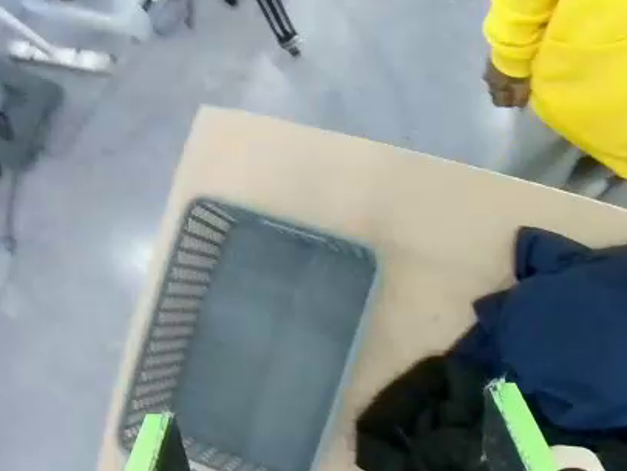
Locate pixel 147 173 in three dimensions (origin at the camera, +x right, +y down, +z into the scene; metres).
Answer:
(-0.529, -0.197, 1.719)

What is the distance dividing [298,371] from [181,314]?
15.7 cm

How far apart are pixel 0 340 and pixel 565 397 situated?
6.156 ft

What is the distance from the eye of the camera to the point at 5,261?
1797mm

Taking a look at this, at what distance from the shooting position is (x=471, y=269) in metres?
0.645

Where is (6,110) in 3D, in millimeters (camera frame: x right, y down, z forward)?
(-1148, -467, 1836)

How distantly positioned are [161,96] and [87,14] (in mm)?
421

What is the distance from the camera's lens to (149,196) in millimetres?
1707

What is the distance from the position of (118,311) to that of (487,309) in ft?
4.427

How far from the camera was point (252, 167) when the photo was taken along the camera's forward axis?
71.1 cm

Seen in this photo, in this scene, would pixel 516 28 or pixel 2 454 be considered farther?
pixel 2 454

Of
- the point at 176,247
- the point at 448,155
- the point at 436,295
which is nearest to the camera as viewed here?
the point at 176,247

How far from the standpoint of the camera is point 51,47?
1778 mm

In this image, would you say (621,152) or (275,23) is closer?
(621,152)

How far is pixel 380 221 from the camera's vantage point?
67.2cm

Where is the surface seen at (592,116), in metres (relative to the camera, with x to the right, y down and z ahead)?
(0.351, -0.153, 0.636)

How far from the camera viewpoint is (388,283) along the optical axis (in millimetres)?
661

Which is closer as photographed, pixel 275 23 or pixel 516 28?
pixel 516 28

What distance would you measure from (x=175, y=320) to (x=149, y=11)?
1.498 m

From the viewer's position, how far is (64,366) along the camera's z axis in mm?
1697

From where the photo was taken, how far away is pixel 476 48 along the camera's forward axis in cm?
155.8

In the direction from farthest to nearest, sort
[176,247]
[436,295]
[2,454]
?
[2,454] > [436,295] > [176,247]

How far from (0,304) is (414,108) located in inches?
61.32
